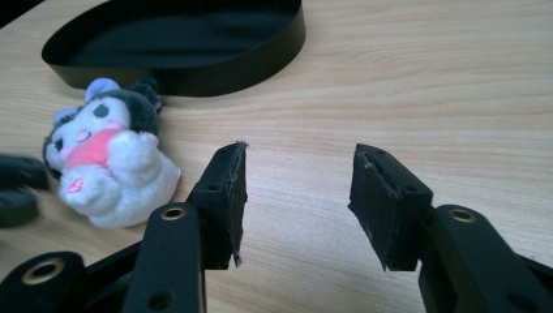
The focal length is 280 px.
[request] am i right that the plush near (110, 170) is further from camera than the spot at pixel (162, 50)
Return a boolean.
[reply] false
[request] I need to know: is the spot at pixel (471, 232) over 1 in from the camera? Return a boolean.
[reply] true
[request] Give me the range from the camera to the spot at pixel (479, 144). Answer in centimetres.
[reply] Approximately 15.5 cm.
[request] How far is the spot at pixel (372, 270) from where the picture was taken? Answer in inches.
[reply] Around 5.0 in.
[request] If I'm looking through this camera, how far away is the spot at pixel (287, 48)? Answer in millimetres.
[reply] Roughly 230 mm from the viewpoint.
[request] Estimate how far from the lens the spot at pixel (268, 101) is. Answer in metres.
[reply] About 0.216 m from the camera.
